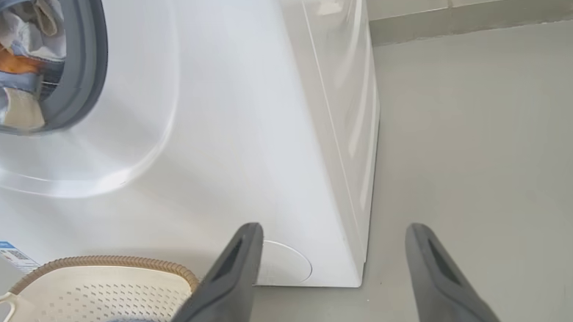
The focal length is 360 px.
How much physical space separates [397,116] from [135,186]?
504 mm

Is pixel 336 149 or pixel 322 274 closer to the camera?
pixel 336 149

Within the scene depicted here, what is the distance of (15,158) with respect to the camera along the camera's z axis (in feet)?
1.391

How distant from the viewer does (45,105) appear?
352mm

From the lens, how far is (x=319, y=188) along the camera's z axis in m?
0.320

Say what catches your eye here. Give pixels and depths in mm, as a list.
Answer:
- grey seal (92, 43): 290 mm
- basket (73, 293): 493 mm
- washing machine (220, 94): 275 mm

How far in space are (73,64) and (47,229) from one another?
28.6 cm

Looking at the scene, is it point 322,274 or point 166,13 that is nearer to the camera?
point 166,13

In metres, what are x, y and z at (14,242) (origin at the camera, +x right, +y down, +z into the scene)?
(-0.390, 0.118, 0.545)

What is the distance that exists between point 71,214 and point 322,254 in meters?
0.300

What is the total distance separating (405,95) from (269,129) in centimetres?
55.0

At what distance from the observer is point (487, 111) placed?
643 millimetres

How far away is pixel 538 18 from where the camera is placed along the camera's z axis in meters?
0.830

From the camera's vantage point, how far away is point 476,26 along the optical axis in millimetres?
871

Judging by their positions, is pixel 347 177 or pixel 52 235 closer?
pixel 347 177

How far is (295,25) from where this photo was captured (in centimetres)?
25.0

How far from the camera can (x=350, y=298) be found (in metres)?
0.450

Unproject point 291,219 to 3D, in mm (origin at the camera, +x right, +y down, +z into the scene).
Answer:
(5, 59, 364)
